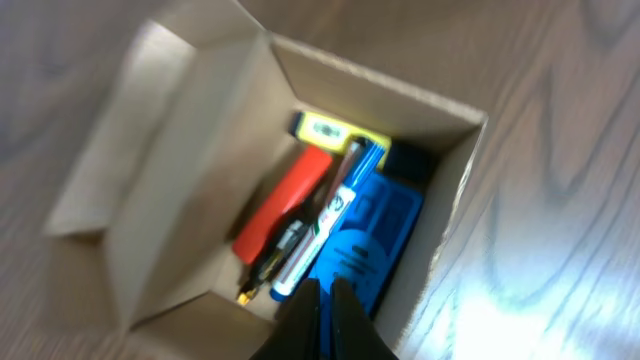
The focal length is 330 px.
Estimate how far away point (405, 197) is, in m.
0.25
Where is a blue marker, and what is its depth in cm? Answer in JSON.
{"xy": [298, 263], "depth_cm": 23.4}
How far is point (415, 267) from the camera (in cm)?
19.2
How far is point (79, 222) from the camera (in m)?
0.27
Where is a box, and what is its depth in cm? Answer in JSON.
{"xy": [190, 153], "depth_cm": 20.1}
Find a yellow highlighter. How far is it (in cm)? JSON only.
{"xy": [323, 131], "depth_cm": 26.4}
